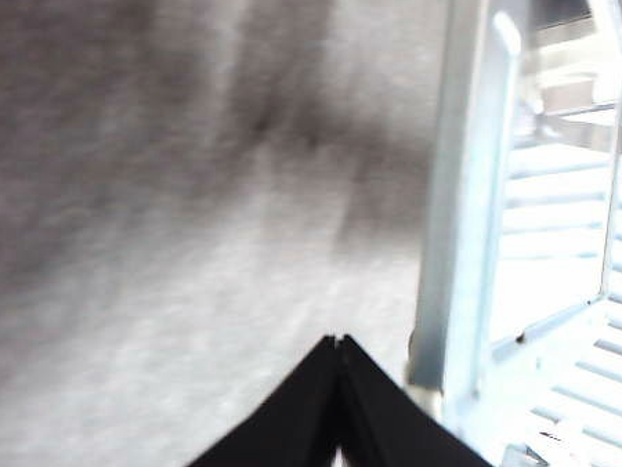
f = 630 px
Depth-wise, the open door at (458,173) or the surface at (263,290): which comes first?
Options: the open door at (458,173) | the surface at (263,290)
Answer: the open door at (458,173)
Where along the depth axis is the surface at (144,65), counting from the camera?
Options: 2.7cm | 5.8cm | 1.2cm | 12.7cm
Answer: 12.7cm
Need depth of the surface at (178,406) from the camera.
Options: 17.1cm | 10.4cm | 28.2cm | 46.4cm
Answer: 17.1cm
